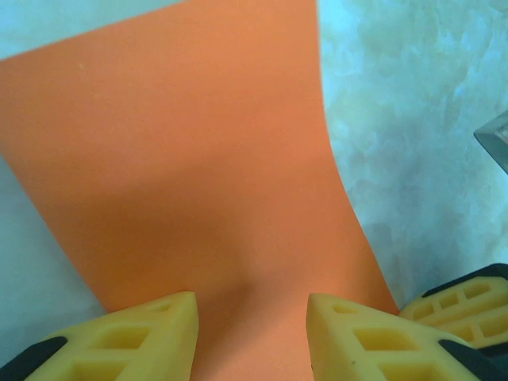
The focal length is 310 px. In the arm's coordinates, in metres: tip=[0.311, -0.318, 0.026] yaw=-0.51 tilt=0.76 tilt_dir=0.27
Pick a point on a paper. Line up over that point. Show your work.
Paper: pixel (198, 159)
Where the gripper would land: (232, 298)
Error right in the picture ≈ -0.013 m
Error up in the picture ≈ 0.046 m
Picture right, in the arm's axes = (cos(yaw), sin(yaw)) = (cos(-0.51), sin(-0.51)) = (0.873, -0.488)
Picture up, in the arm's axes = (-sin(yaw), cos(yaw)) = (0.488, 0.873)
Move = error right × picture right + error up × picture up = -0.013 × (0.873, -0.488) + 0.046 × (0.488, 0.873) = (0.011, 0.047) m
Target = tip + move = (0.311, -0.318) + (0.011, 0.047) = (0.322, -0.271) m
Distance to move = √(0.011² + 0.047²) = 0.048 m
Already lined up (within 0.02 m)? 0.048 ≥ 0.02, so no
